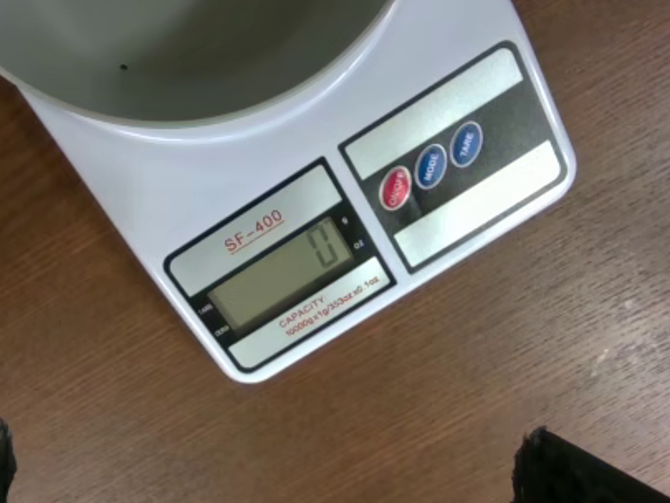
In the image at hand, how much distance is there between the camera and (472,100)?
193 mm

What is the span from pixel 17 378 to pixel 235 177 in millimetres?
125

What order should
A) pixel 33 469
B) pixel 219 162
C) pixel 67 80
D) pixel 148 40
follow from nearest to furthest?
pixel 67 80
pixel 148 40
pixel 219 162
pixel 33 469

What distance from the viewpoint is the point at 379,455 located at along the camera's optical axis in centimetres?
23.5

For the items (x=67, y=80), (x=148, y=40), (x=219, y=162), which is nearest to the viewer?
(x=67, y=80)

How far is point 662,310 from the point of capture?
0.24 metres

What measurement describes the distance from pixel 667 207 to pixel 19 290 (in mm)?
264

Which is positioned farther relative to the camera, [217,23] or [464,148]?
[464,148]

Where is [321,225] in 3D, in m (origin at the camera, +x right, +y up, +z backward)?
(-0.005, 0.009, -0.194)

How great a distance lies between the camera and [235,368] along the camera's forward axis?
20.0 centimetres

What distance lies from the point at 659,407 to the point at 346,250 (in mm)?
163

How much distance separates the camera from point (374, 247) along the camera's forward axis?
0.657 ft

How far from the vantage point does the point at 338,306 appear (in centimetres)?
20.3

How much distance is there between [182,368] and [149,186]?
0.260ft

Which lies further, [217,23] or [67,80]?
[217,23]

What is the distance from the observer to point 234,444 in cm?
22.4

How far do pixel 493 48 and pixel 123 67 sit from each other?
12.2cm

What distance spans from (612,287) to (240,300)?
6.12 inches

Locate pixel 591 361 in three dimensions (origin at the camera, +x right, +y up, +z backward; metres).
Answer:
(0.109, -0.047, -0.241)

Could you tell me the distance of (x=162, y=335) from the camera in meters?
0.21

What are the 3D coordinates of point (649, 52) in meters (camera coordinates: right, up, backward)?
(0.119, 0.076, -0.221)

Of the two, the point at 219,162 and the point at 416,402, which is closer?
the point at 219,162

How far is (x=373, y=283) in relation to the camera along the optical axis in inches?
8.01
